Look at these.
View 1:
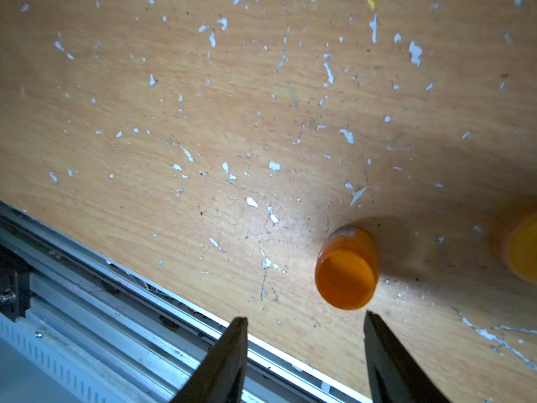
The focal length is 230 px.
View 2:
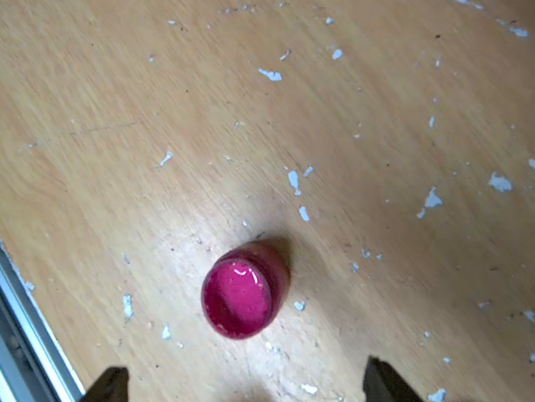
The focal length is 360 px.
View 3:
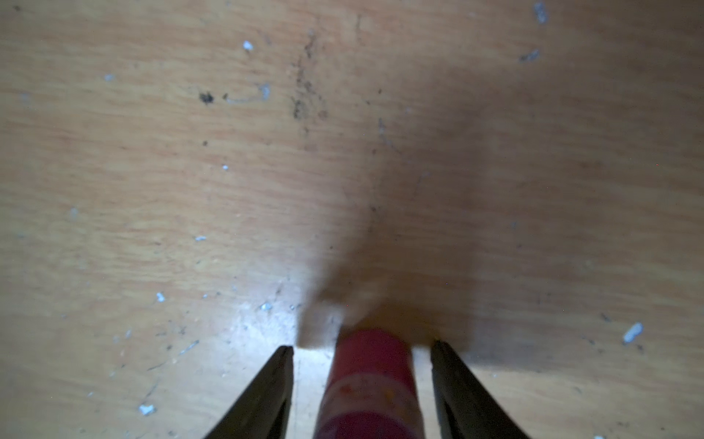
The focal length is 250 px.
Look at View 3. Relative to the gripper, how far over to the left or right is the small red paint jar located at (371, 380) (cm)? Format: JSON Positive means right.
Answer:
{"right_cm": 0.4}
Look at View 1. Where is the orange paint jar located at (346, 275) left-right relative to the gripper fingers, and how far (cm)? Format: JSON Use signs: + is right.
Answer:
{"right_cm": 2.2}
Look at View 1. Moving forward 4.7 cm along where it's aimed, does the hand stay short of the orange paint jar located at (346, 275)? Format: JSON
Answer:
{"answer": false}
